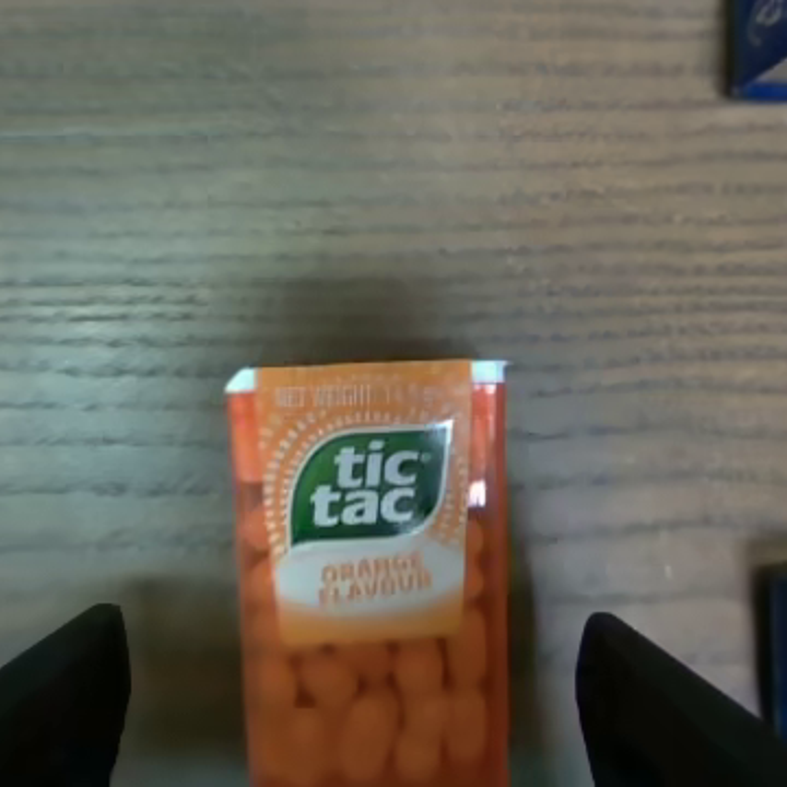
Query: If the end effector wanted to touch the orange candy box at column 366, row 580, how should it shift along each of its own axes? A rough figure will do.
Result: 0 cm to the right; 2 cm up; 1 cm back
